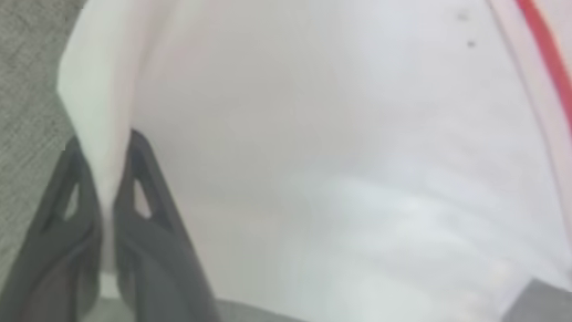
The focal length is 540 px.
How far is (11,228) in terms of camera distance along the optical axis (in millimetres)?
125

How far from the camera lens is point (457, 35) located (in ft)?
0.424

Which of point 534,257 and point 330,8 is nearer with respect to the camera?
point 330,8

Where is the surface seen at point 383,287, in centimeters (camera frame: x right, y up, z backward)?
(2.2, -3.0, -14.5)

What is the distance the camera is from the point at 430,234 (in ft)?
0.463

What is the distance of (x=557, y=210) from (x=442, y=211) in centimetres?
2.6

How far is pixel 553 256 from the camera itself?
0.148m

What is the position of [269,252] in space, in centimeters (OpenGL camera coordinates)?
(-0.5, -2.2, -13.8)

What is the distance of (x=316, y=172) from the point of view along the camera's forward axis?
132 millimetres

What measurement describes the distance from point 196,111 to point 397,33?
0.047 metres

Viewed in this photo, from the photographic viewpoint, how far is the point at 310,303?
144 mm

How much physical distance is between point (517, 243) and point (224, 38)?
0.273 feet

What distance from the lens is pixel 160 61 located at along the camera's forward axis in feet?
0.382

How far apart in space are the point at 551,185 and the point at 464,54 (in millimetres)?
36

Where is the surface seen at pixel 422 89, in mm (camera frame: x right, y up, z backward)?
(29, 16, -131)

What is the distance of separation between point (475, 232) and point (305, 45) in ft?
0.194

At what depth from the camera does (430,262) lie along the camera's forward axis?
0.473ft

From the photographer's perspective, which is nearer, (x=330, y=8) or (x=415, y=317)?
(x=330, y=8)

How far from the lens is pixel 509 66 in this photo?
0.133 m

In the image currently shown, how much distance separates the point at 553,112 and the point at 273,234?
6.7 centimetres
